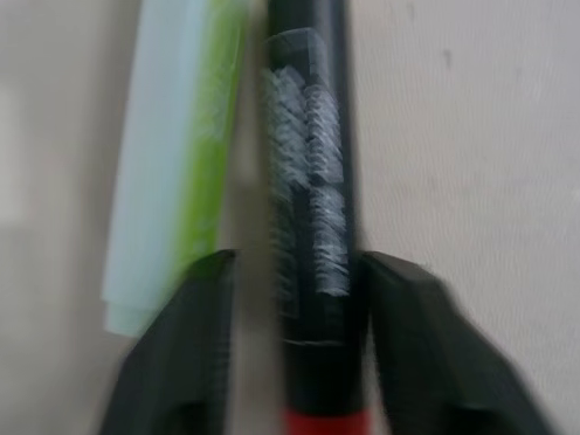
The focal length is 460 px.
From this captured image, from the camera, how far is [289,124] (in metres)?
0.10

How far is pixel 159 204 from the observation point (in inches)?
3.61

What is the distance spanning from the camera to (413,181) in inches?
4.06

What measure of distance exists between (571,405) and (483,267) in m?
0.04

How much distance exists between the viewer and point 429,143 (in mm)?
104

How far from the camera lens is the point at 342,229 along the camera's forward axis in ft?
0.31

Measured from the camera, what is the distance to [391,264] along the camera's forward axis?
9.3cm

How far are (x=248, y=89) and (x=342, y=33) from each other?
2.3 centimetres

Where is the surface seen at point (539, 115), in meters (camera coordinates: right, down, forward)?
(0.054, -0.022, 0.103)

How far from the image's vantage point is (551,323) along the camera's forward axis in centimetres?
10.0

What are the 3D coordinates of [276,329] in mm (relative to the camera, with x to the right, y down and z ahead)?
(-3, 25, 103)

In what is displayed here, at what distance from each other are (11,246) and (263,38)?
80 millimetres

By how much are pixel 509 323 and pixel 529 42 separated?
0.06 m

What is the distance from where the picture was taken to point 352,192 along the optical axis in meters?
0.10

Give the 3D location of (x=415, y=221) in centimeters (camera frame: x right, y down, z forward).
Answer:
(2.7, 0.1, 10.2)

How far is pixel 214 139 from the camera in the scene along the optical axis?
9.6 centimetres

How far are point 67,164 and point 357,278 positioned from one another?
0.08 metres

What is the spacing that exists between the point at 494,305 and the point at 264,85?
6.9 centimetres
